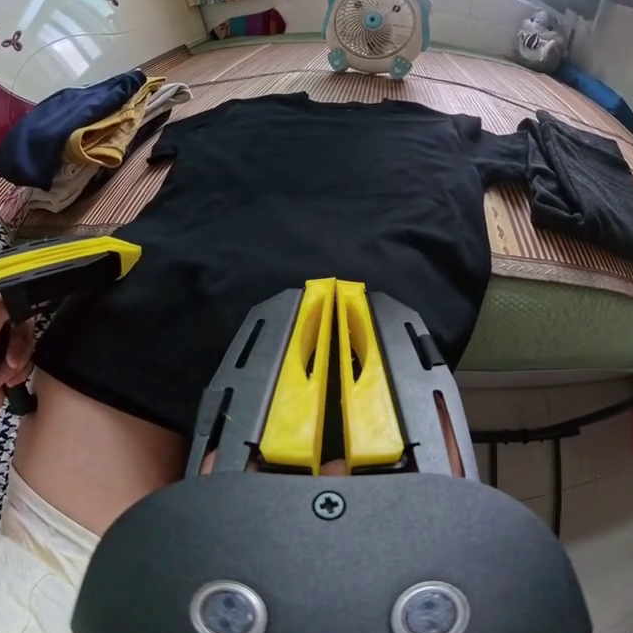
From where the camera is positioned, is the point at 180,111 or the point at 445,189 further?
the point at 180,111

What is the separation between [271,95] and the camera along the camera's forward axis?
1.881ft

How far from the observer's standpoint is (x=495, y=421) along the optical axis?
821 mm

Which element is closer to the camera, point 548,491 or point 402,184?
point 402,184

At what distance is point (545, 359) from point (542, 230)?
224 mm

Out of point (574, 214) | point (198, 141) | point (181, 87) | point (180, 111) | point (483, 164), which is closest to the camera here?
point (574, 214)

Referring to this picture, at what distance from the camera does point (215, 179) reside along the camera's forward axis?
1.384ft

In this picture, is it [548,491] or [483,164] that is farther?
[548,491]

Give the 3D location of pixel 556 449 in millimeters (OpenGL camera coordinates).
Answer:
(852, -512, -716)

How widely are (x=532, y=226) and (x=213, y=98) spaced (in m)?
1.004

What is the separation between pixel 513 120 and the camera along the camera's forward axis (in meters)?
0.563

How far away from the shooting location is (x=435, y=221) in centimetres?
34.3

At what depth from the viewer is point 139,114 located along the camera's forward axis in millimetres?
528

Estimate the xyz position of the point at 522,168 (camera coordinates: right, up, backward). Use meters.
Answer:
(0.408, 0.289, -0.410)

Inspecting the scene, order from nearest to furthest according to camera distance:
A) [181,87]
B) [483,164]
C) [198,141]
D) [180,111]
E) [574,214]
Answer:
1. [574,214]
2. [483,164]
3. [198,141]
4. [181,87]
5. [180,111]

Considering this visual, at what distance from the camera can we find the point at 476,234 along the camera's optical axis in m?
0.348

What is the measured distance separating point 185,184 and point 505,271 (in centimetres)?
53.6

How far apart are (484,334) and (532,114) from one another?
0.863m

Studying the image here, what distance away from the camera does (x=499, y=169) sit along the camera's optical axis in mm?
416

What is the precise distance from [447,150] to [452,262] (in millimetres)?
290

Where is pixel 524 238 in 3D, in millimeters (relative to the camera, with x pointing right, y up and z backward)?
(339, 123, -366)

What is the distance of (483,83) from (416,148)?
0.867 meters

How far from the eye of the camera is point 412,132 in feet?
1.523
